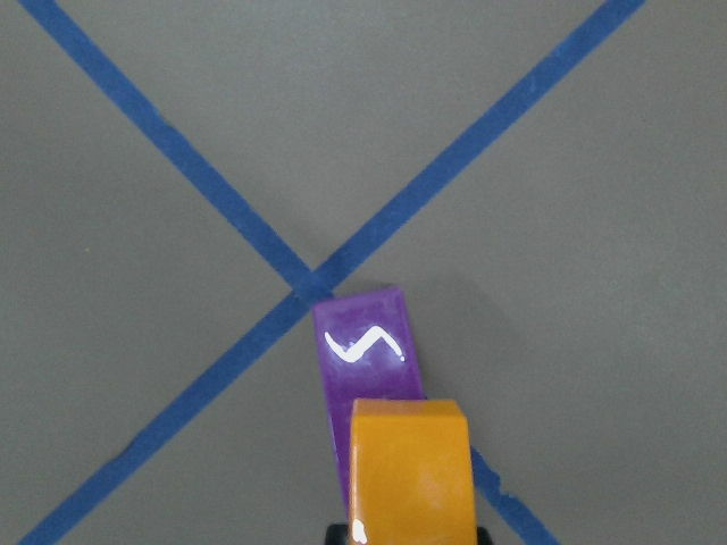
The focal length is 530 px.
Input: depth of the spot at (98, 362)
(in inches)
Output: 7.8 inches
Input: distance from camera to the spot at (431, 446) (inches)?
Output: 5.3 inches
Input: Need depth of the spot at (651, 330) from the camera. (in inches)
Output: 7.5 inches
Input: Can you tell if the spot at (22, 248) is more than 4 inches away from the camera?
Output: Yes
